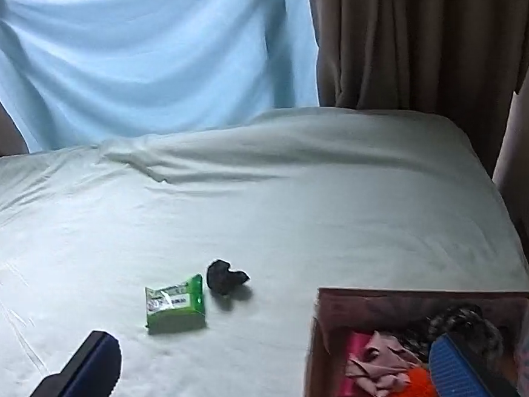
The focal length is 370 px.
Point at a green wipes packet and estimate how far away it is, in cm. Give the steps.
Position in the image: (174, 303)
Opposite edges: (173, 285), (177, 332)
Size in pixels = √((177 − 173)² + (332 − 285)²) = 47 px
Real size ≈ 7.7 cm
Distance = focal length × real size ÷ size in pixels = 370 × 7.7 ÷ 47 = 60.6 cm
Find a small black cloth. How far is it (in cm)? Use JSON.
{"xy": [226, 279], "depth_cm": 60.4}
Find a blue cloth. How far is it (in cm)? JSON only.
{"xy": [149, 35], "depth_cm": 95.8}
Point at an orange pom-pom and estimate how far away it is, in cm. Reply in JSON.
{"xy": [413, 386], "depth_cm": 39.9}
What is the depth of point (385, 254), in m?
0.617
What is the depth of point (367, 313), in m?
0.496
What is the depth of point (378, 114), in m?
0.819
